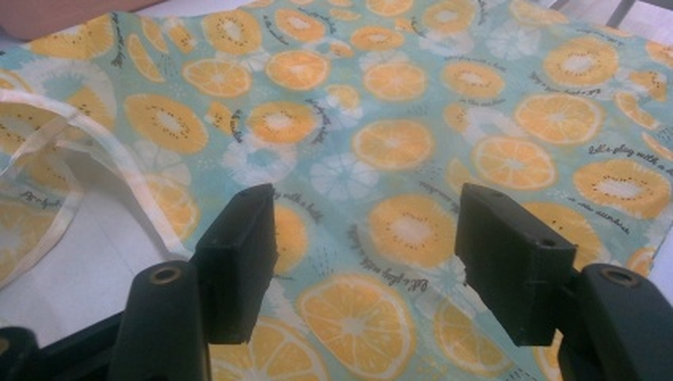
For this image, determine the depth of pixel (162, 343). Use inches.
Roughly 2.0 in from the viewpoint.

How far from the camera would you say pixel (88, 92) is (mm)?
The camera is 179 mm from pixel (88, 92).

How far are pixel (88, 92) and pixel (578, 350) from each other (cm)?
I'd say 22.5 cm.

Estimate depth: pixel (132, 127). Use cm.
About 18.8 cm.

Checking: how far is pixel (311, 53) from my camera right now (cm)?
28.9 cm.

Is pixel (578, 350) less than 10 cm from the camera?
yes

